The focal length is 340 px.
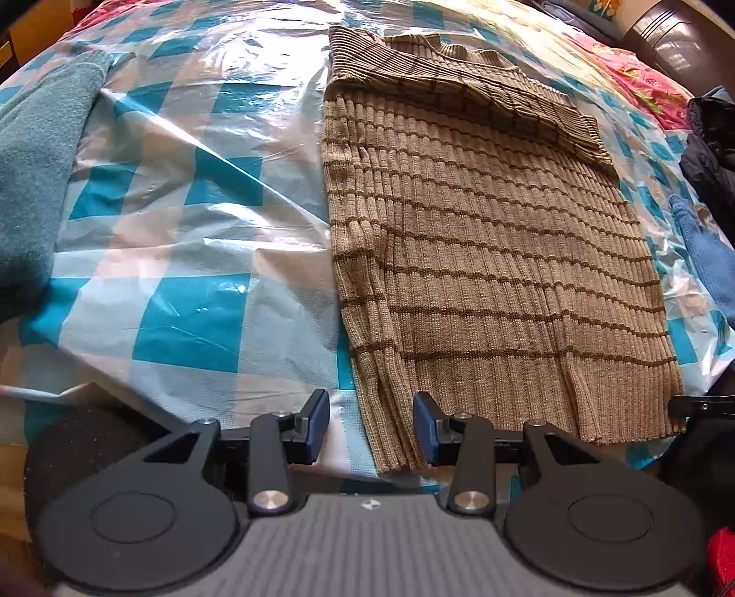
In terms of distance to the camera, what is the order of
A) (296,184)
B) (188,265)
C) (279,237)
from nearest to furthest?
1. (188,265)
2. (279,237)
3. (296,184)

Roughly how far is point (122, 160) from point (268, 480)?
275mm

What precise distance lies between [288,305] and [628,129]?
68.7cm

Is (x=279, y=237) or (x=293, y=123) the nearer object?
(x=279, y=237)

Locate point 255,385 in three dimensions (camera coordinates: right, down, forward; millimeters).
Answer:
(-54, 31, 152)

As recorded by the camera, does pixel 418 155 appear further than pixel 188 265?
Yes

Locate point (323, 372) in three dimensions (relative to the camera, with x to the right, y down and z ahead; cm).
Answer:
(-2.4, 2.7, 17.1)

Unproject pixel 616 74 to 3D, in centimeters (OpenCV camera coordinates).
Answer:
(74.4, -74.2, 62.4)

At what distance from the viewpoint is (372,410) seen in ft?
0.565

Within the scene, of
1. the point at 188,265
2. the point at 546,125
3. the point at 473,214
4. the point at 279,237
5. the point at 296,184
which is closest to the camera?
the point at 188,265

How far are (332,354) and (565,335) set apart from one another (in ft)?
0.529

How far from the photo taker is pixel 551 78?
1.299ft

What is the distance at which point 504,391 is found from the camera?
19.7cm

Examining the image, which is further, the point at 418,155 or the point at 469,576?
the point at 418,155

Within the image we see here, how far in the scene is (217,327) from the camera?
157 mm

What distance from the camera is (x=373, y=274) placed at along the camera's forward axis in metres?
0.196

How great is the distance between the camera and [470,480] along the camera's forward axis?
0.219 ft

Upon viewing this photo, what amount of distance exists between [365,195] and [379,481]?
178 millimetres

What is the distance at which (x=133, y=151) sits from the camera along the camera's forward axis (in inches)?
7.88

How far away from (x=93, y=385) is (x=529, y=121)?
16.56 inches

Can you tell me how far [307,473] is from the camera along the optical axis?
0.152 meters

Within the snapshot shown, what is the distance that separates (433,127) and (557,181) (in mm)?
132

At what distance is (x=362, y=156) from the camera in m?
0.238
